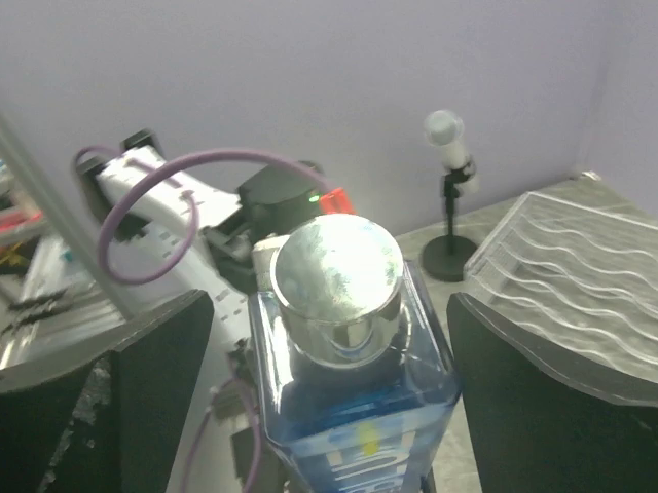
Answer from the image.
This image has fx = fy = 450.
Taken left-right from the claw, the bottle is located 1.1 centimeters right.
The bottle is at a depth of 11.8 centimeters.
